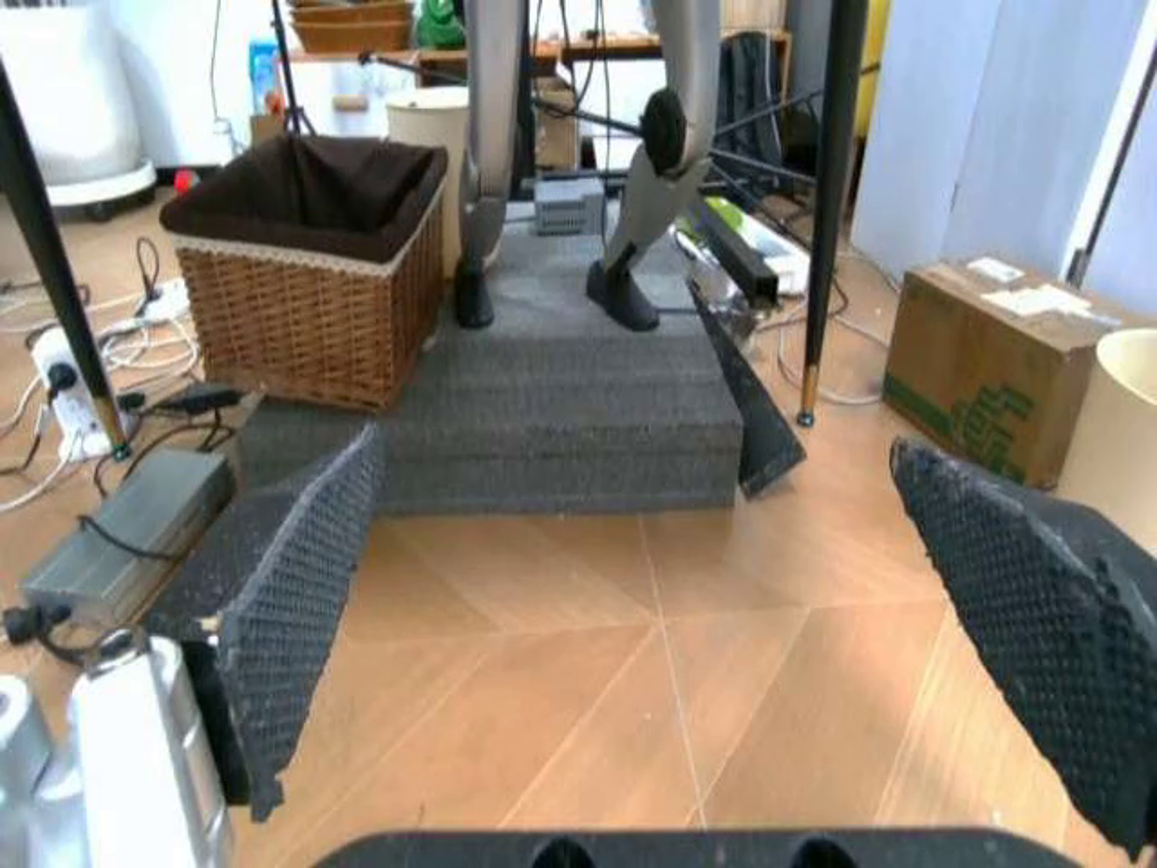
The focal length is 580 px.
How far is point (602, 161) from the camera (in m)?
2.100
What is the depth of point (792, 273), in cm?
149.1
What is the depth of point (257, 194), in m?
0.990
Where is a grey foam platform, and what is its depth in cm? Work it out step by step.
Location: (548, 411)
Endpoints: (418, 370), (718, 365)
Apparent size = sqrt((718 - 418)^2 + (370 - 365)^2) = 300 px
True size: about 51.5 cm
Depth = focal length * true size / apparent size = 580 * 51.5 / 300 = 99.6 cm
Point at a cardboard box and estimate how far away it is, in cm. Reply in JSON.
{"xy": [989, 378], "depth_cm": 92.5}
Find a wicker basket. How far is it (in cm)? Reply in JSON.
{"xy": [295, 324], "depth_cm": 85.5}
